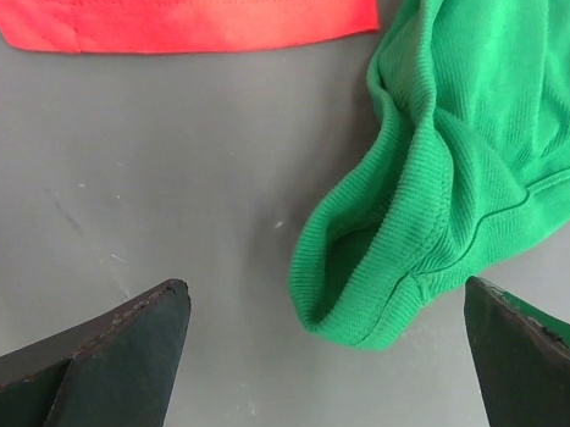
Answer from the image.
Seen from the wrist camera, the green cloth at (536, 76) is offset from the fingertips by 9 centimeters to the right.
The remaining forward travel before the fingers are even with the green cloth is 9 centimeters.
